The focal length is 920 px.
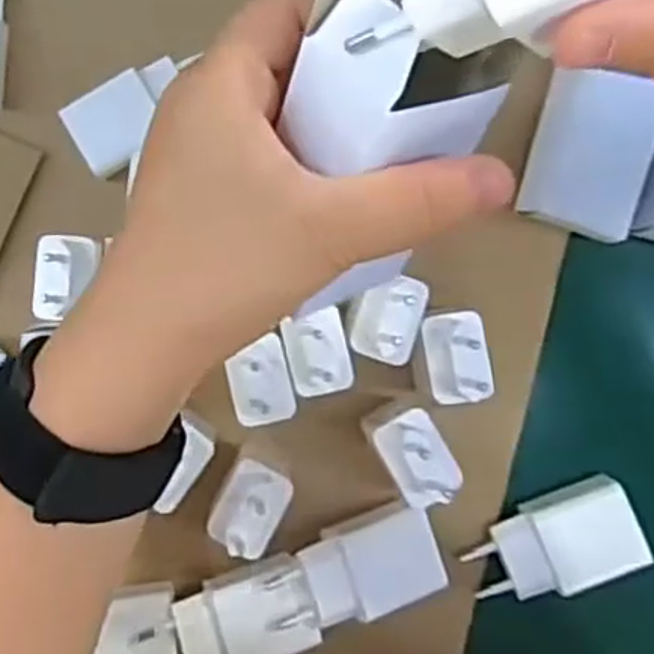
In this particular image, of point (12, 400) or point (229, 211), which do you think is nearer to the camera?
point (229, 211)

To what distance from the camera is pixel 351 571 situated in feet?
1.454

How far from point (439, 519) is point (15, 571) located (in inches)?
9.97

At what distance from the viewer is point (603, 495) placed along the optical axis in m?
0.465

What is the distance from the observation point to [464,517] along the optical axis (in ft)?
1.564

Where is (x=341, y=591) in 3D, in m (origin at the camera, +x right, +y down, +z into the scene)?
(0.004, 0.116, 0.442)

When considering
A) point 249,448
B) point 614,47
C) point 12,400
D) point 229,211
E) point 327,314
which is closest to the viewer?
point 614,47

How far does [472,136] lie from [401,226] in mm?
37

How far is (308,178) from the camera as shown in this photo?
232mm

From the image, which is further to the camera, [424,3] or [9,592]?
[9,592]

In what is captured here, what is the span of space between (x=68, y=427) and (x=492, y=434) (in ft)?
0.909

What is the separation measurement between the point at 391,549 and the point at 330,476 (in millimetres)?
47

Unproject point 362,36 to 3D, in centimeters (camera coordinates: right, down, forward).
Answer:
(0.9, -6.9, 21.8)

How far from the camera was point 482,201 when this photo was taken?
23.7 cm

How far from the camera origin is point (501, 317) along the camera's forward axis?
474 millimetres

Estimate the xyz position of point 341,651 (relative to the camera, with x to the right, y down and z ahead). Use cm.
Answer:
(0.4, 15.5, 48.5)

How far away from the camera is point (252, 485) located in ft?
1.381

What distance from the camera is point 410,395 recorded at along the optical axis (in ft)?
1.558

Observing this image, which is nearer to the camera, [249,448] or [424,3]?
[424,3]

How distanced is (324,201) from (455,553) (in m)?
0.287

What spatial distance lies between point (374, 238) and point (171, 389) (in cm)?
6.7

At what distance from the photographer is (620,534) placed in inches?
18.27

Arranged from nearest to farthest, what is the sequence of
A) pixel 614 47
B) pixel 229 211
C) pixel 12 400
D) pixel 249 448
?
pixel 614 47
pixel 229 211
pixel 12 400
pixel 249 448
